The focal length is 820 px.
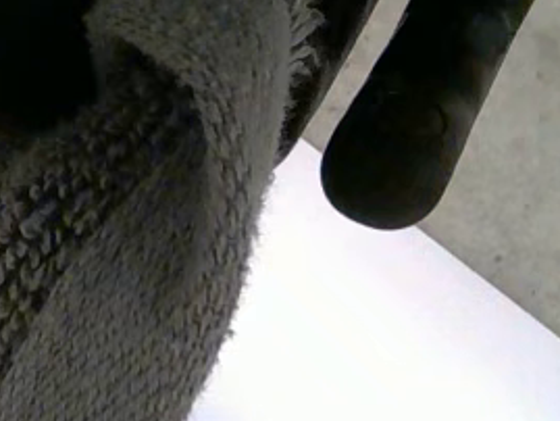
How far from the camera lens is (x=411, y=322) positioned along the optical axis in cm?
52.2

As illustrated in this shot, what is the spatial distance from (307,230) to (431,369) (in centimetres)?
11.2

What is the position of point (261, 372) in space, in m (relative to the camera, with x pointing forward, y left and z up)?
(0.397, 0.010, -0.077)

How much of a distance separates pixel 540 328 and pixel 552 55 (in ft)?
0.631

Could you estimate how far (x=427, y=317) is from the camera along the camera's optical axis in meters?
0.540

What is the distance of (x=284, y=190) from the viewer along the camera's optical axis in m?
0.550

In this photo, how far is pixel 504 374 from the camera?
0.540 meters

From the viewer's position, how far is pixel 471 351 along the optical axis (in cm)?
53.9

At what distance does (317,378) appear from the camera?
1.381ft

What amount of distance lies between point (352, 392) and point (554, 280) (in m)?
0.270

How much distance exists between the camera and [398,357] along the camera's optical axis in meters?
0.480

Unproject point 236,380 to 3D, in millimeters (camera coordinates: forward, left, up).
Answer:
(382, 21, -79)

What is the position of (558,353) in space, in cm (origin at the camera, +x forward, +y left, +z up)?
(61.3, -19.1, -10.0)

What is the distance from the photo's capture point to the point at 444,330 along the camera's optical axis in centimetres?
53.6

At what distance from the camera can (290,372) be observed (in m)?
0.411
